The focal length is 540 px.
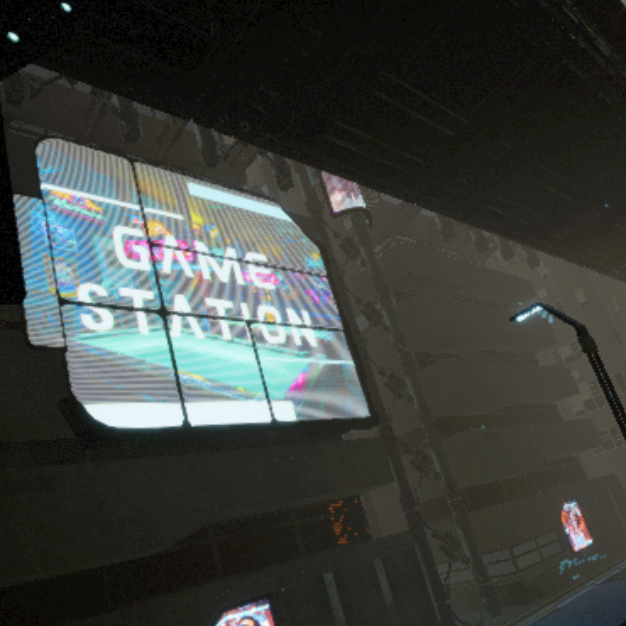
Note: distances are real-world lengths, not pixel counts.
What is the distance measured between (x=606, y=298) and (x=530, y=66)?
99.5 ft

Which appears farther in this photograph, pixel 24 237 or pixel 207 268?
pixel 207 268

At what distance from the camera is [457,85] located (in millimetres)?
11175

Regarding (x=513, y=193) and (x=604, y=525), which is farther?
(x=604, y=525)

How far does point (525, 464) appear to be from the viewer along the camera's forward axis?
2181 cm

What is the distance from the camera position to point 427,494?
2126 cm

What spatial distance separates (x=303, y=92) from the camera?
404 inches

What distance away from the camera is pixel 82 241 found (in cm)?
1334

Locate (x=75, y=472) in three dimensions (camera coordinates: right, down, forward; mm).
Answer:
(-4833, 3247, 10588)

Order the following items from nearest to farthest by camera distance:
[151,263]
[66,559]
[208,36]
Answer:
[208,36]
[66,559]
[151,263]

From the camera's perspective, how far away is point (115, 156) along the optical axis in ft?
50.8

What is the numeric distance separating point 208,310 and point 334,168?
16.7 feet

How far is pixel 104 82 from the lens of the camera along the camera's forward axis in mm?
8961

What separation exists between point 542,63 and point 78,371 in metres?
11.1

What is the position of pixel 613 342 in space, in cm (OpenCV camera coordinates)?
(1872, 196, 3402)

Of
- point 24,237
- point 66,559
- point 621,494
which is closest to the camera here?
point 66,559

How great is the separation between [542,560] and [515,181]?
14.2 meters

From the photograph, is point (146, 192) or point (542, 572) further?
point (542, 572)

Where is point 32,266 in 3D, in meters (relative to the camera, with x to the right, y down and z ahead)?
(-6.24, -0.98, 12.32)

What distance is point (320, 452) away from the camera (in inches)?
592

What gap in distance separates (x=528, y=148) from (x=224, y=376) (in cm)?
920

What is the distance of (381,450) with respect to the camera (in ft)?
54.8

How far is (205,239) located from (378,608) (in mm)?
11320
